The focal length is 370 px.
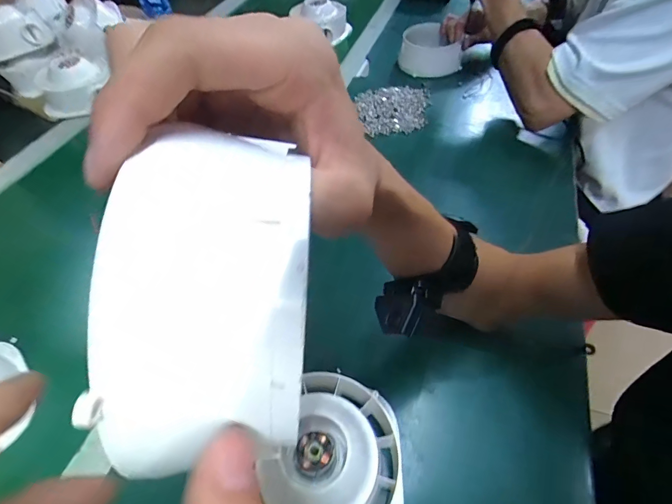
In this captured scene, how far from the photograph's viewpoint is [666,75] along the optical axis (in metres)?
0.454

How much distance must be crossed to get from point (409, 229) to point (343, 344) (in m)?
0.185

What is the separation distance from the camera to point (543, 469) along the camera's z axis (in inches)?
13.07

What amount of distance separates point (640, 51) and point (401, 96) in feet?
1.061

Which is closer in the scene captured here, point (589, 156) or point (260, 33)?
point (260, 33)

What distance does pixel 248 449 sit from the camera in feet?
0.318

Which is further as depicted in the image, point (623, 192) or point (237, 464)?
point (623, 192)

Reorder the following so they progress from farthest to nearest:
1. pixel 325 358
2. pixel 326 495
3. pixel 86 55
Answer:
pixel 86 55 → pixel 325 358 → pixel 326 495

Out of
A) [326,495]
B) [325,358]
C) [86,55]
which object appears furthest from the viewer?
[86,55]

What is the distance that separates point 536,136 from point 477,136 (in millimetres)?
94

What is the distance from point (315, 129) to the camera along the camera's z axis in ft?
0.440

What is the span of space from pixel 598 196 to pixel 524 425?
480mm

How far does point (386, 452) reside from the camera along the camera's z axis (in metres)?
0.320

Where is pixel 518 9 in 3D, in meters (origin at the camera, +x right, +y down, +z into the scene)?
(0.313, -0.416, 0.637)

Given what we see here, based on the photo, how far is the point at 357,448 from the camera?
283 millimetres

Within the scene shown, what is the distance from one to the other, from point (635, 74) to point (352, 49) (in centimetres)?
84.4

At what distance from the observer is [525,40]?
19.73 inches

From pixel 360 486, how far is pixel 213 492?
21.9 centimetres

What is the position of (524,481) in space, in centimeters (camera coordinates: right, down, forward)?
(17.0, 20.6, 33.4)

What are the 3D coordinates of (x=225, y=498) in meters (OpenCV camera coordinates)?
(-0.026, 0.058, 0.087)

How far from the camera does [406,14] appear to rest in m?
0.787

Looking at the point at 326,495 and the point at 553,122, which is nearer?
the point at 326,495

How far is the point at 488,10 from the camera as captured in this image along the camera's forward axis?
596mm
